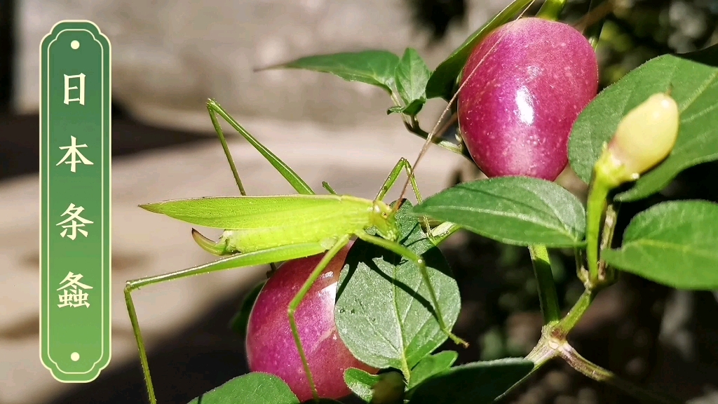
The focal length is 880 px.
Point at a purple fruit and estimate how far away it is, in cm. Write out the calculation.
Pixel: (526, 97)
Edges: (496, 176), (554, 22)
Size in the image = √((554 - 496)² + (176 - 22)²) = 165 px
Physical size ≈ 2.3 cm
Depth = focal length · physical size / size in the image = 880 · 2.3 / 165 = 12.3 cm
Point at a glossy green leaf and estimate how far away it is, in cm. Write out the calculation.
Pixel: (511, 211)
Edges: (414, 208), (585, 220)
Size in the image = √((585 - 414)² + (220 - 208)²) = 171 px
Physical size ≈ 2.1 cm
Depth = focal length · physical size / size in the image = 880 · 2.1 / 171 = 10.8 cm
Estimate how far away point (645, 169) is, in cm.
10.7
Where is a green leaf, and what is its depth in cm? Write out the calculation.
Pixel: (395, 300)
Edges: (381, 368), (411, 204)
Size in the image = √((411 - 381)² + (368 - 204)²) = 167 px
Physical size ≈ 2.3 cm
Depth = focal length · physical size / size in the image = 880 · 2.3 / 167 = 12.1 cm
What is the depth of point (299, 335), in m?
0.129
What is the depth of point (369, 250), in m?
0.126
